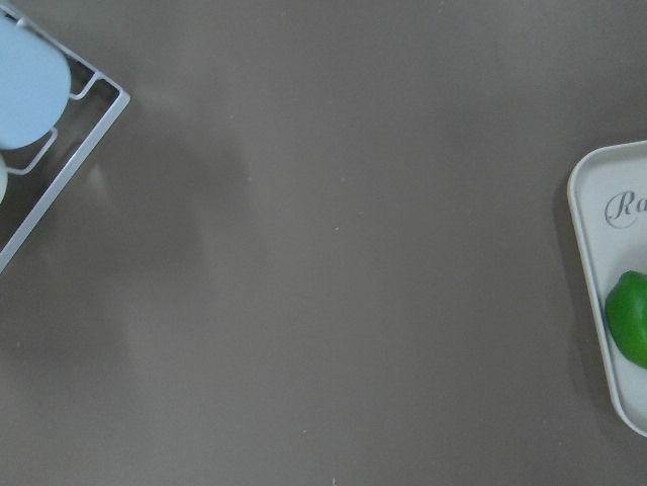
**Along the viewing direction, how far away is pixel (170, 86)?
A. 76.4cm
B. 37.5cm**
B. 37.5cm

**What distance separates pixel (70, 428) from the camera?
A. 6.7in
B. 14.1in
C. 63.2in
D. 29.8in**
B. 14.1in

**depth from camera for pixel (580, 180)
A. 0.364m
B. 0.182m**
A. 0.364m

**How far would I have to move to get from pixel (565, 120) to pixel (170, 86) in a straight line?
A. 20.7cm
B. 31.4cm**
B. 31.4cm

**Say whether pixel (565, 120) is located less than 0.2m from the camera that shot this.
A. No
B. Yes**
A. No

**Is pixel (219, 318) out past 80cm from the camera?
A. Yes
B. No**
B. No

